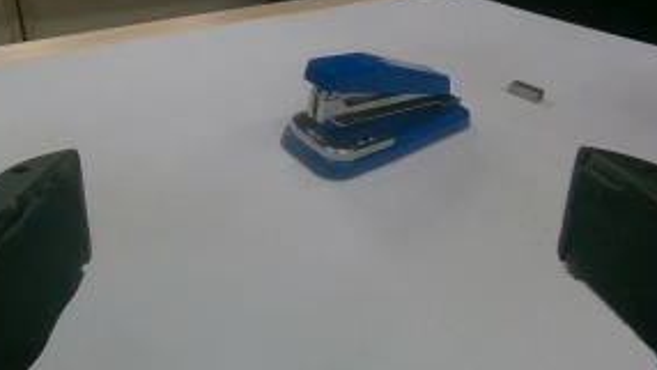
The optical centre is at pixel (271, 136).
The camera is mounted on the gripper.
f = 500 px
Q: Using a camera-centered coordinate system with x right, y down, z forward, where is the blue stapler, in centimeters?
A: (7.1, -1.8, 31.5)
